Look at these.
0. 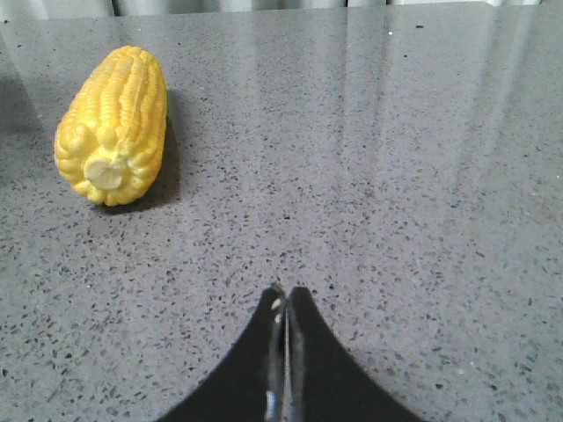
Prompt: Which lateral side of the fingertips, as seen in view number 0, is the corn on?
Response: Left.

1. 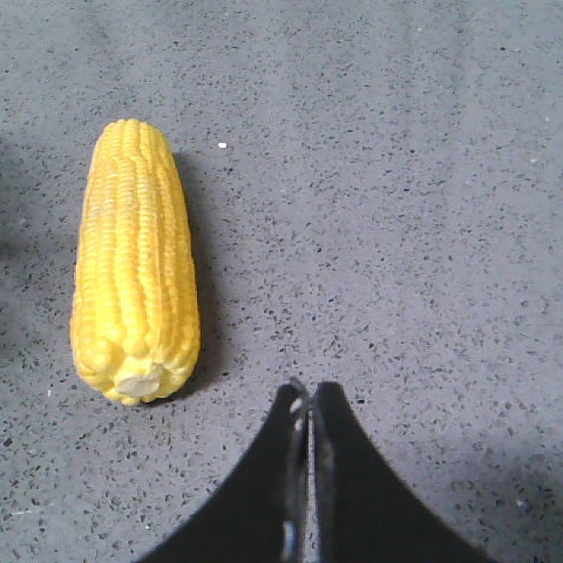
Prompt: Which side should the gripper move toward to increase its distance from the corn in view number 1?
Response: Right.

